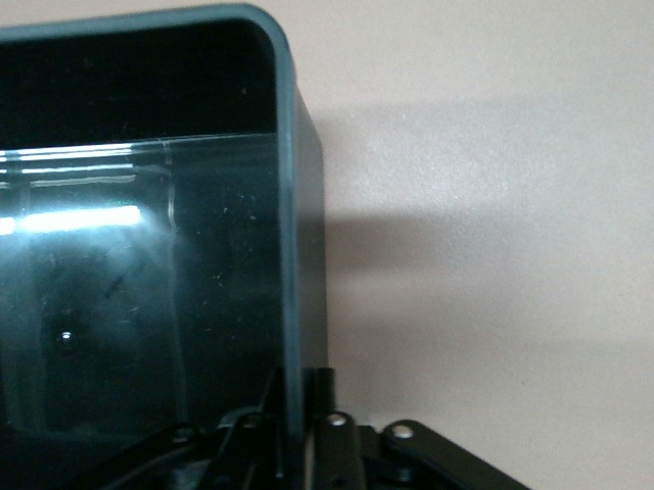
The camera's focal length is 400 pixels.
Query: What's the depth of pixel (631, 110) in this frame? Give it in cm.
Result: 17
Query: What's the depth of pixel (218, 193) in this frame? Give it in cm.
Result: 19
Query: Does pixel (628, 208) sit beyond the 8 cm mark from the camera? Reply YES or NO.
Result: YES.
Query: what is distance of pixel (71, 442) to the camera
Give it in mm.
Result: 212
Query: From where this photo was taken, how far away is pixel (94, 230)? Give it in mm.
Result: 205
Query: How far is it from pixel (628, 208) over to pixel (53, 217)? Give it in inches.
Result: 11
